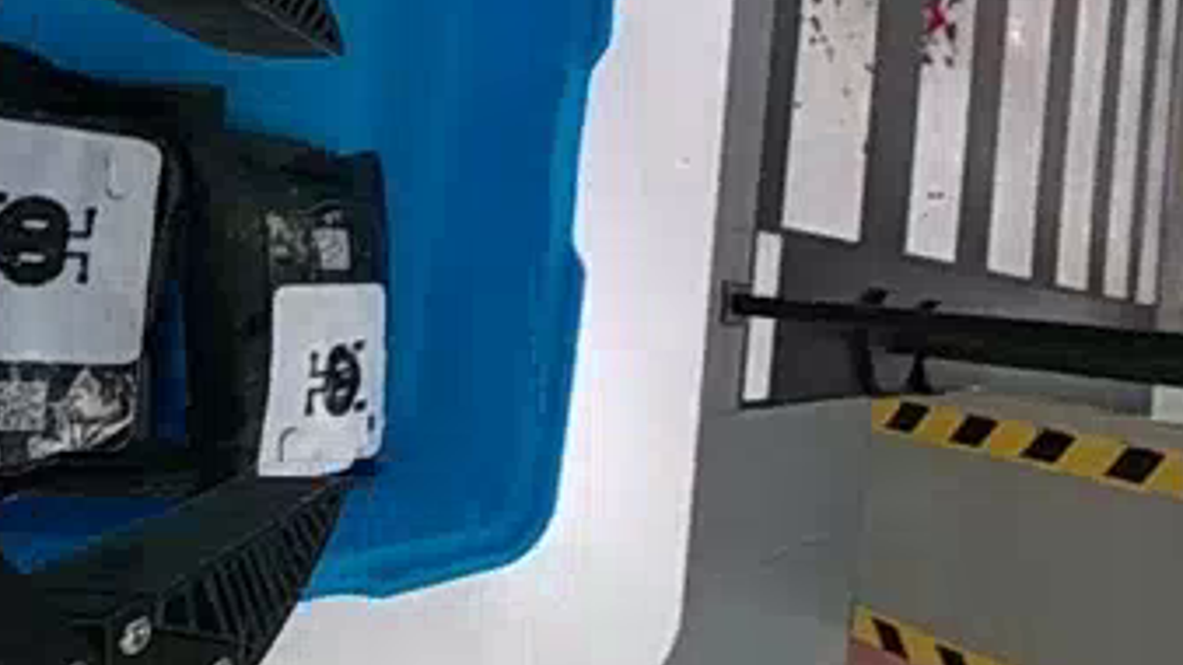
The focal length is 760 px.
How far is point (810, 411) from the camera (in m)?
2.012
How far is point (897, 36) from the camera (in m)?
2.258
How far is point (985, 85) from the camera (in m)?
2.762
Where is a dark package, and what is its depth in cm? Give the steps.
Location: (288, 232)
Endpoints: (187, 306), (386, 306)
Size in pixels = 386 - 187 = 199 px
True size: about 6.7 cm
Depth = focal length * true size / size in pixels = 760 * 6.7 / 199 = 25.6 cm
